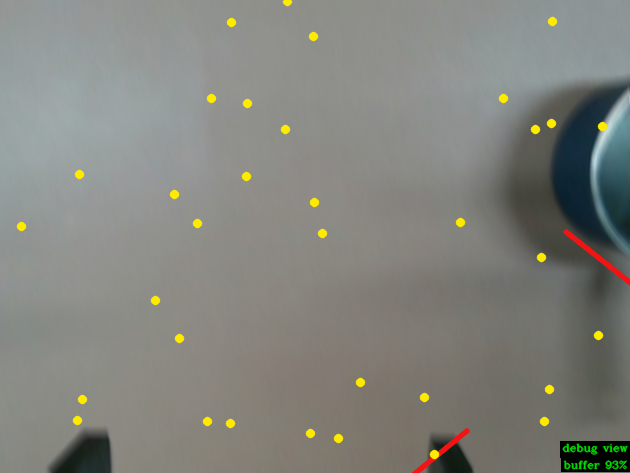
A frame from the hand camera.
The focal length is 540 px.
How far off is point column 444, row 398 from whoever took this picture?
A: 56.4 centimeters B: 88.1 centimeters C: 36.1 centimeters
A
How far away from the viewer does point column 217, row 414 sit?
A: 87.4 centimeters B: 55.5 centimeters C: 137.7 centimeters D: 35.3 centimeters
B
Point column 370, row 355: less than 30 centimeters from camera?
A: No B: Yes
A
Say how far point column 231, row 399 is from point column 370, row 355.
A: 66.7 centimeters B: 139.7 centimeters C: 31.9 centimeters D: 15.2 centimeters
D
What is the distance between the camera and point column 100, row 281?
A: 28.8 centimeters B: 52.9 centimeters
B
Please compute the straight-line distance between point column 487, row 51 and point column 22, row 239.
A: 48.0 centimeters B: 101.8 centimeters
A
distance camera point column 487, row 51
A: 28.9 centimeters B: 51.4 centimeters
B
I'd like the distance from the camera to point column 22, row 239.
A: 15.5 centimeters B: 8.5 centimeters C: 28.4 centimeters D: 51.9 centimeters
D
